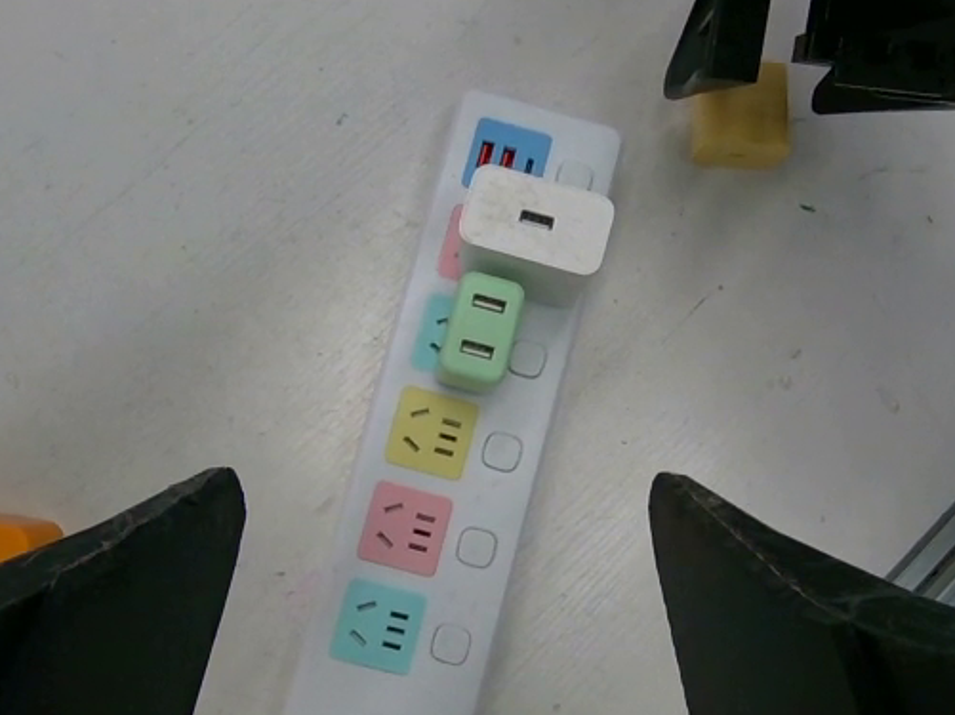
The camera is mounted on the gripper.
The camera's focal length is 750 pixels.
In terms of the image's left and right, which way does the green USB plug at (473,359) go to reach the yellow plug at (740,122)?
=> right
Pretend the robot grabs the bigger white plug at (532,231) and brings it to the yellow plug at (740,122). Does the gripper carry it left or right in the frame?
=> right
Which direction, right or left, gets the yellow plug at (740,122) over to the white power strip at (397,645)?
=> left
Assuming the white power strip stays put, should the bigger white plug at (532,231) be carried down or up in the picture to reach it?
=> down
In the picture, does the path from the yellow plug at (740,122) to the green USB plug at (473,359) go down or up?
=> down
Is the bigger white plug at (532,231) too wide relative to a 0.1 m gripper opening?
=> No
